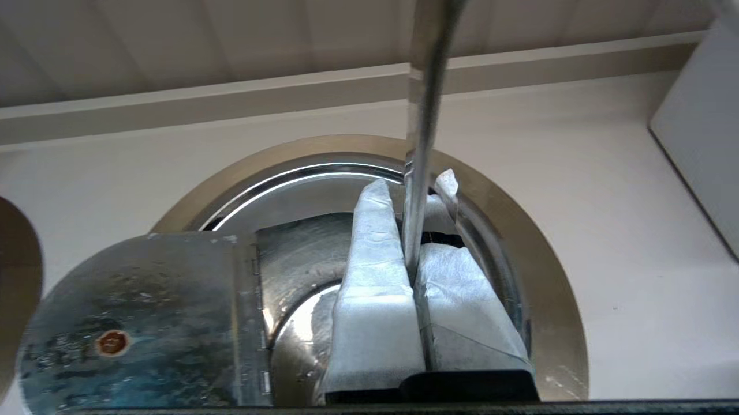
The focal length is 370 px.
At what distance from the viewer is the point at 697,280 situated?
239 millimetres

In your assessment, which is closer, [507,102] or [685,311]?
[685,311]

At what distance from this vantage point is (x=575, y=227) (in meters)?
0.262

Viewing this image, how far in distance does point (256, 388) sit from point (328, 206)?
0.123 metres

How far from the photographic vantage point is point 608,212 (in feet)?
0.881

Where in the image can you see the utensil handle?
(418,144)

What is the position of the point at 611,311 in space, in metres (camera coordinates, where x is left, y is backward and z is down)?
(-0.147, -0.228, 0.064)

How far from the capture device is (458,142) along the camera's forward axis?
309 mm

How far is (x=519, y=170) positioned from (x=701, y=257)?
131mm

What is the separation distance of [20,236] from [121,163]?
80mm

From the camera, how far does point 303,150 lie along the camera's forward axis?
29.0 centimetres

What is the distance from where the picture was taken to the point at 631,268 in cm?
24.4

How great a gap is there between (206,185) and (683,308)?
327mm

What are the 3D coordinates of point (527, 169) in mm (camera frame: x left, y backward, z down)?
(-121, -291, -30)

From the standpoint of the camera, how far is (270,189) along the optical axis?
0.271m

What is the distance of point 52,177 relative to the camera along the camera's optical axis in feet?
0.925
